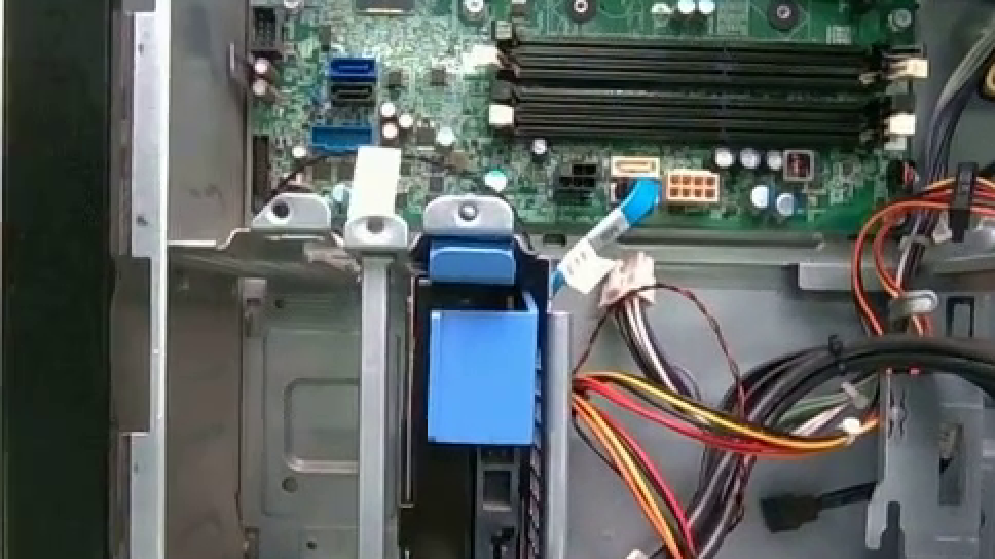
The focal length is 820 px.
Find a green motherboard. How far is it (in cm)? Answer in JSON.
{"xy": [531, 1], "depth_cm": 29.5}
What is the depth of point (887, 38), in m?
0.297
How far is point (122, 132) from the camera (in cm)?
14.4
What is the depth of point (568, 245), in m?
0.307
